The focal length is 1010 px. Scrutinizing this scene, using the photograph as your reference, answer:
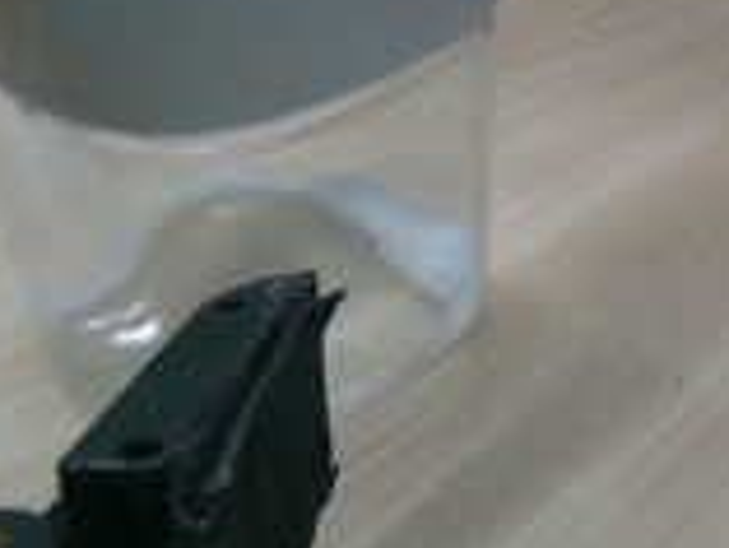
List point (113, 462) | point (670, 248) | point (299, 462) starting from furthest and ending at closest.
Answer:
point (670, 248) > point (299, 462) > point (113, 462)

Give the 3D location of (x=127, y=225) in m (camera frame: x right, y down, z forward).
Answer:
(-0.033, -0.007, 0.154)

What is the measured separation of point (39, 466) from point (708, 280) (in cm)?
13.0

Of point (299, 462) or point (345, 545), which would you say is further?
point (345, 545)

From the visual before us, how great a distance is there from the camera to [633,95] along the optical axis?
26.2 cm

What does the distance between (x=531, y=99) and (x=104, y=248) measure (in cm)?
13.7

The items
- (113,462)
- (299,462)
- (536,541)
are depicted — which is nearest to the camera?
(113,462)

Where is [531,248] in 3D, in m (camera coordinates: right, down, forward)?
(0.036, -0.005, 0.214)

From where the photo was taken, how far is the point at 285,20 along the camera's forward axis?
0.398 ft

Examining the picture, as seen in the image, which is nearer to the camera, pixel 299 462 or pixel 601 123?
pixel 299 462

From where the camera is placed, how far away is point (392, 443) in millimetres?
175

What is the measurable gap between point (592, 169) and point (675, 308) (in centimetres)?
5.1

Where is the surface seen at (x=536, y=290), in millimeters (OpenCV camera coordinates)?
(35, 3, 203)

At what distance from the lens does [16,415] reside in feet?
0.615

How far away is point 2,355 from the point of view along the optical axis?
19.9 centimetres

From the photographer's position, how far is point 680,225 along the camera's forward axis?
0.218 metres

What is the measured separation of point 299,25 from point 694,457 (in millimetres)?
100

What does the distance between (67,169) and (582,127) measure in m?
0.141

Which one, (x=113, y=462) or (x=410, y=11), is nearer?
(x=113, y=462)

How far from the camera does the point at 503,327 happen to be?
19.6 cm

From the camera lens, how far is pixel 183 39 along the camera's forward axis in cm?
12.0

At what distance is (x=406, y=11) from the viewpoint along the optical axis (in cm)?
13.1
